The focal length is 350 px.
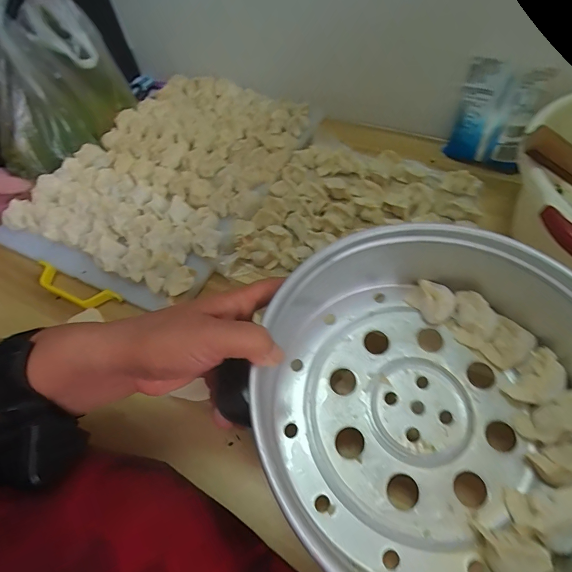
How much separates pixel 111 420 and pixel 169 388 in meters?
0.15

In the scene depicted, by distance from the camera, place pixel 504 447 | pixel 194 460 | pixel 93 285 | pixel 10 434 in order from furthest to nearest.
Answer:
pixel 93 285
pixel 194 460
pixel 504 447
pixel 10 434

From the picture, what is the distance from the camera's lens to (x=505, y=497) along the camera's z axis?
0.26m

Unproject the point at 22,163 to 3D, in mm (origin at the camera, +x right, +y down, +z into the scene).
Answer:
(-387, -181, 521)

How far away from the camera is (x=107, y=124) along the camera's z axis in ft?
1.80

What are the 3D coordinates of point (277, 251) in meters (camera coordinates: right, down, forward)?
(-0.011, -0.042, 0.432)

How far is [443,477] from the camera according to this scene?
270 mm

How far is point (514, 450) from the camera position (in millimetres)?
276

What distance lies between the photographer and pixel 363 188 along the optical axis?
49.0 cm

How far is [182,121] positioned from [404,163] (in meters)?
0.35

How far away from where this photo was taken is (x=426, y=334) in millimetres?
332

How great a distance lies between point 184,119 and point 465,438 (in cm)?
58.1

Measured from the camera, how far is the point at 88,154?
523 millimetres

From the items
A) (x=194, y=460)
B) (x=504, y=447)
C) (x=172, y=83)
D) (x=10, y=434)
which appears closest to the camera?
(x=10, y=434)

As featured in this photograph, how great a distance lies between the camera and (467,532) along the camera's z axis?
0.820 ft

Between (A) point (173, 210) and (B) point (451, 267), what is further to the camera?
(A) point (173, 210)

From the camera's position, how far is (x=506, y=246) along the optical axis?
10.80 inches

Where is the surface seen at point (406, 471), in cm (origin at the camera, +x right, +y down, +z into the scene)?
(9.4, 14.5, 27.4)

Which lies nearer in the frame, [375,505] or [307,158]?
[375,505]

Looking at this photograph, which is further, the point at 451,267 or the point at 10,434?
the point at 451,267

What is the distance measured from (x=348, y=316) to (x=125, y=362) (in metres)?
0.21

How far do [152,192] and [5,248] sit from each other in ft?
0.67

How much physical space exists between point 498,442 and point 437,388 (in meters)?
0.06
